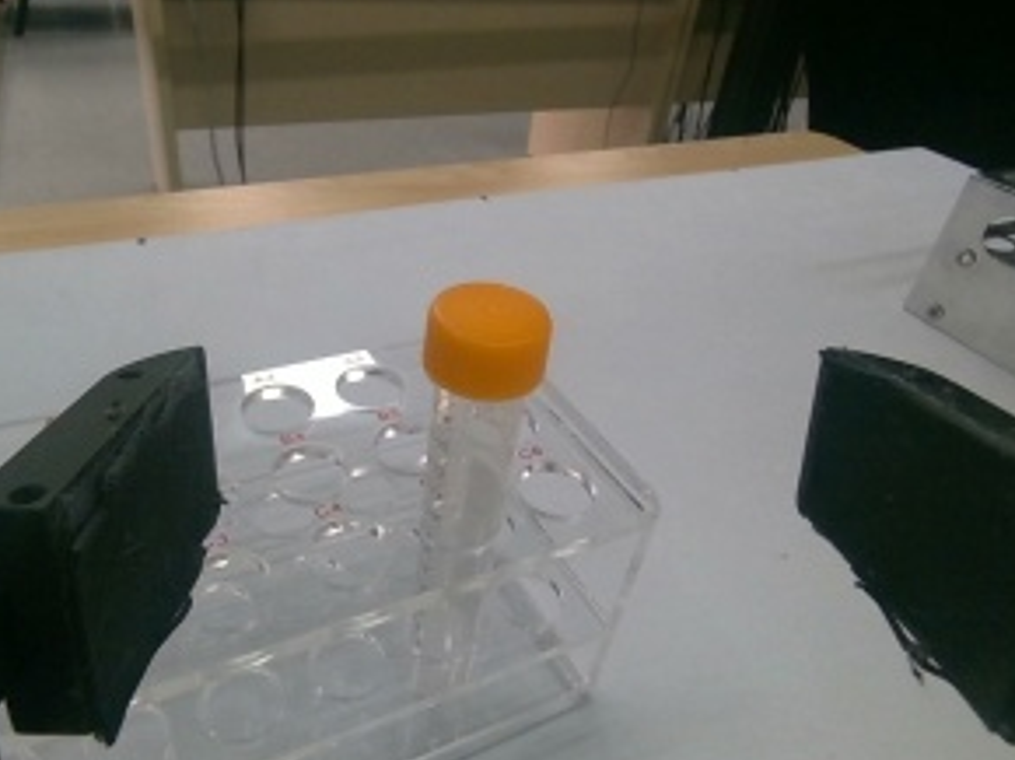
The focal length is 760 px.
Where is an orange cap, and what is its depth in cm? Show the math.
Pixel: (488, 327)
Endpoints: (425, 343), (547, 343)
Size in pixels = 547 - 425 = 122 px
Actual size ≈ 2.0 cm
Depth = focal length × actual size / size in pixels = 760 × 2.0 / 122 = 12.5 cm
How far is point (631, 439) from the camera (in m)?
0.292
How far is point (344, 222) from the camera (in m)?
0.423
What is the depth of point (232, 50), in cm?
142.4
